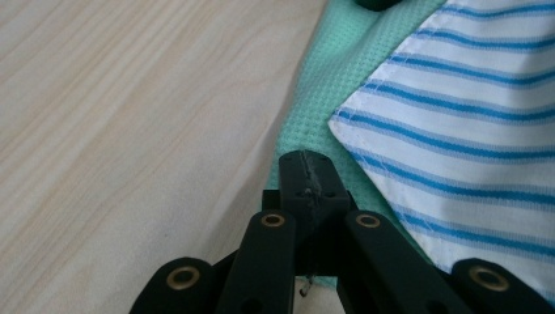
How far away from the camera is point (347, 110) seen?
0.11 metres

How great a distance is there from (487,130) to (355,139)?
64 mm

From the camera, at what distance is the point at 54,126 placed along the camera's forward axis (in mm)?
121

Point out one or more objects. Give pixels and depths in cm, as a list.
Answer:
- green waffle cloth [308,98]: 9.9 cm

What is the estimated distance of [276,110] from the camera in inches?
4.91

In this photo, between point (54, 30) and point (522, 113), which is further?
point (54, 30)

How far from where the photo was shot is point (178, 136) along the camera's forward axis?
0.12m

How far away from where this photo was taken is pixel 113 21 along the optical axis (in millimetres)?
138

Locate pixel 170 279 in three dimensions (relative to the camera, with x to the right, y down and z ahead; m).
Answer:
(-0.021, 0.025, 0.056)

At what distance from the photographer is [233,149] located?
0.12 m

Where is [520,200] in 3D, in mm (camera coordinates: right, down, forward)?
(81, 15, 93)

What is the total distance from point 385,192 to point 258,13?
105 millimetres

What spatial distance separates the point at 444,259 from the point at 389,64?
0.08m

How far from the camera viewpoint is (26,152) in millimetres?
118

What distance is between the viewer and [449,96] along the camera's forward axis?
0.12 meters

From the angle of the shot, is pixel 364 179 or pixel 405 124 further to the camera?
pixel 405 124

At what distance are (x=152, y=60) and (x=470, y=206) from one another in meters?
0.14

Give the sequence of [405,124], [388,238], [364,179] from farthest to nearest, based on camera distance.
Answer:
1. [405,124]
2. [364,179]
3. [388,238]
